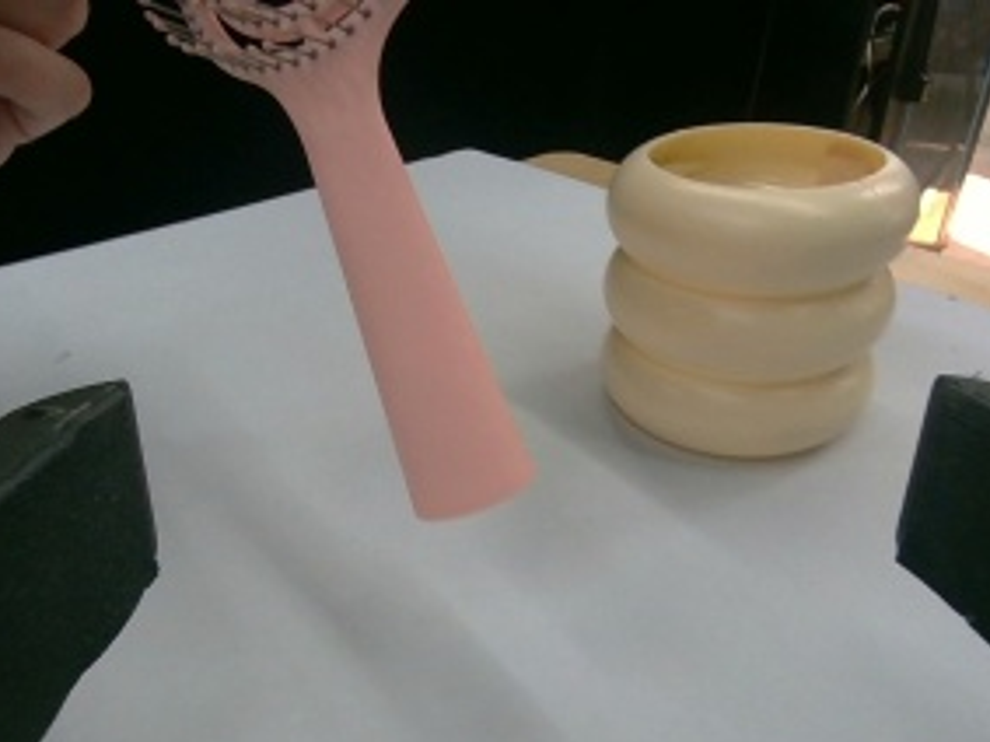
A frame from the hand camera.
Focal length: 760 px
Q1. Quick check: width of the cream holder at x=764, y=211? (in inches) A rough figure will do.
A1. 4 inches

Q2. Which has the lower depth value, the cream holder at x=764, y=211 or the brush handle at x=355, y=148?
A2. the brush handle

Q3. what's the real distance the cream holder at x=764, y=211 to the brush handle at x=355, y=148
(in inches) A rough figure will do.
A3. 5 inches

